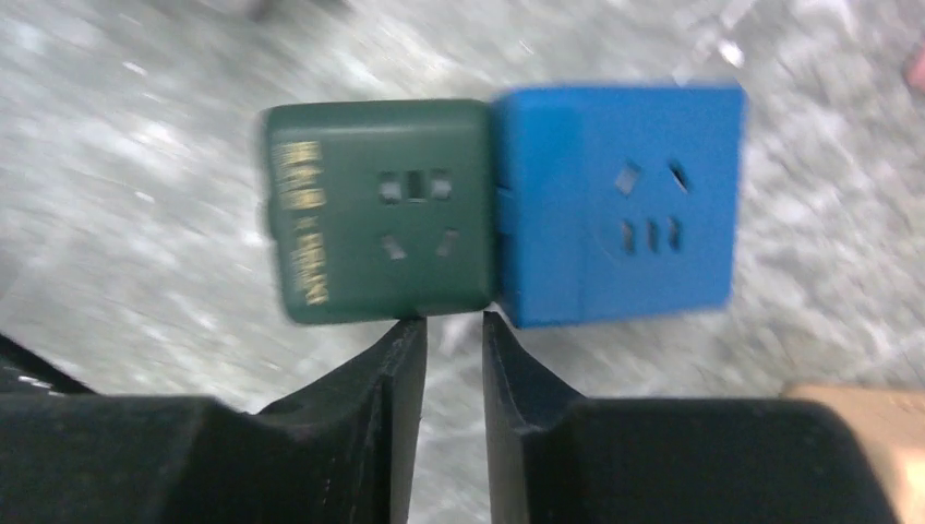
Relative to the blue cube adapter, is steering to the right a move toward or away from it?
toward
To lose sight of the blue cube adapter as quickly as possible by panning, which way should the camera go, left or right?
left
